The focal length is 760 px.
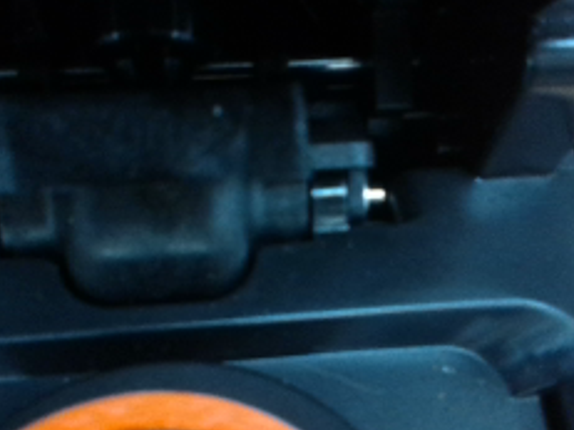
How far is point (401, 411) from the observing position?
9.6 centimetres

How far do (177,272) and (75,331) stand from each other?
1.3 cm

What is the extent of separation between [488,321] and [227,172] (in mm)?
44

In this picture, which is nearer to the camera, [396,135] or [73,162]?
[73,162]

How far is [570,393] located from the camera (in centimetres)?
9.3

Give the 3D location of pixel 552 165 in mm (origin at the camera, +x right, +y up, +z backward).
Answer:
(35, 6, -100)

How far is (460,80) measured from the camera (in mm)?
100

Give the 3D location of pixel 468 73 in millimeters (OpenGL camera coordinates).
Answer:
(23, 18, -98)

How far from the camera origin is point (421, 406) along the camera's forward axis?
9.6 centimetres

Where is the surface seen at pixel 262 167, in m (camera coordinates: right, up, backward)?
(-0.002, 0.004, -0.068)

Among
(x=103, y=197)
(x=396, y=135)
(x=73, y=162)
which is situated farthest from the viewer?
(x=396, y=135)

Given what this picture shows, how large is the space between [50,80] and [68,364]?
3.9 centimetres

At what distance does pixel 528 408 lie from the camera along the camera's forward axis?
0.097m

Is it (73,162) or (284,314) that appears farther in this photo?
(284,314)

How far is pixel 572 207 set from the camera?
9.9 centimetres

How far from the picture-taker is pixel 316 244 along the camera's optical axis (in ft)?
0.312

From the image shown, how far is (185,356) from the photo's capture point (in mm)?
94

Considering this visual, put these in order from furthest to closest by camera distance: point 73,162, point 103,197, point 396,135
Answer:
point 396,135 → point 103,197 → point 73,162

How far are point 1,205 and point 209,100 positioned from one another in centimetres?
3.7

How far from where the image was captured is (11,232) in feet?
0.301

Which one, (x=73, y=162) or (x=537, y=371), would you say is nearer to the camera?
(x=73, y=162)

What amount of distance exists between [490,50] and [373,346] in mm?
39

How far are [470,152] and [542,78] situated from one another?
0.058ft
